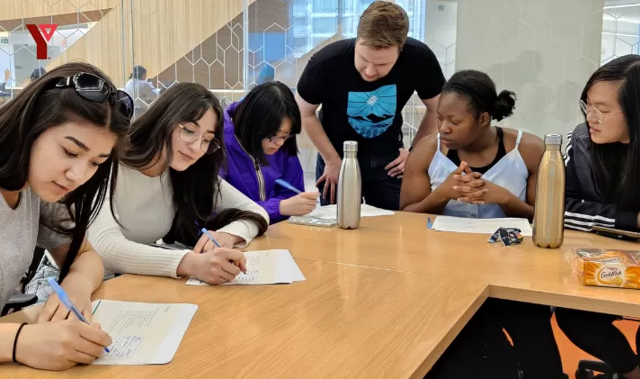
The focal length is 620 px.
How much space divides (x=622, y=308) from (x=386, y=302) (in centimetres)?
47

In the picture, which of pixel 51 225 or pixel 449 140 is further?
pixel 449 140

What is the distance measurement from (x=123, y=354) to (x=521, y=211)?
5.22ft

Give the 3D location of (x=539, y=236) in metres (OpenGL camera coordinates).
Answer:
(0.61, -0.13, -1.70)

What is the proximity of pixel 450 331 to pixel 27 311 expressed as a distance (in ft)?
2.47

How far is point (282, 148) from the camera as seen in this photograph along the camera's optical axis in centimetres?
254

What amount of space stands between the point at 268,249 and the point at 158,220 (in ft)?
1.19

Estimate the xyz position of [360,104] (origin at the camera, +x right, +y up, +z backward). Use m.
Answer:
(0.18, 0.37, -2.71)

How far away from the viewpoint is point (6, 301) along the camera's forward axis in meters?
1.24

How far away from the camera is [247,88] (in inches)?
175

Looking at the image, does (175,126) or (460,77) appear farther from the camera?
(460,77)

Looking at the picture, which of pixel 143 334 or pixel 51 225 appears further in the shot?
pixel 51 225

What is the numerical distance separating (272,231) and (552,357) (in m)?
0.88

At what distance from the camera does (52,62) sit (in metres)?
4.42

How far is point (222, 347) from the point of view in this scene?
0.98 m

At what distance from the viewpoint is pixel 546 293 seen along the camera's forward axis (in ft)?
4.22

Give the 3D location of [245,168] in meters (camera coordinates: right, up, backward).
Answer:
(-0.29, 0.08, -2.38)

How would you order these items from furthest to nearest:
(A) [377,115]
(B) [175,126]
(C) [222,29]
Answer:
(C) [222,29] > (A) [377,115] > (B) [175,126]

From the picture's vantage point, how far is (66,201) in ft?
4.14

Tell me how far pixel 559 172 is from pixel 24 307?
135 centimetres

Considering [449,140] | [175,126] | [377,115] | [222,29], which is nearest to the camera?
[175,126]

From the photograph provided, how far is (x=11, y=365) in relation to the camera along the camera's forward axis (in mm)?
895

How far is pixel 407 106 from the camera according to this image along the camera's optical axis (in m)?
3.74
